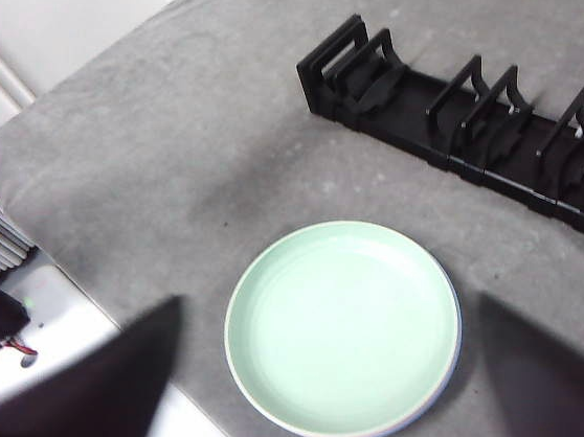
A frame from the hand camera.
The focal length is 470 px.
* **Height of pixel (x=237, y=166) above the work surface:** 0.000 meters
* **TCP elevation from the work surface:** 0.311 meters
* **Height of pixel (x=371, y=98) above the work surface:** 0.022 meters
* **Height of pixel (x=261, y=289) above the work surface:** 0.023 meters
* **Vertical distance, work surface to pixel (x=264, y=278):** 0.026 meters
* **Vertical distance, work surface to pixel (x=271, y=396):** 0.017 meters
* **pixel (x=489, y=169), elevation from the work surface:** 0.018 meters
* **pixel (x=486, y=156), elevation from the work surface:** 0.027 meters
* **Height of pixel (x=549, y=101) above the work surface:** 0.000 meters
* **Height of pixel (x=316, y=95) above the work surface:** 0.032 meters
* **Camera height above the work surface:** 0.424 meters
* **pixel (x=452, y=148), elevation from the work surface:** 0.034 meters
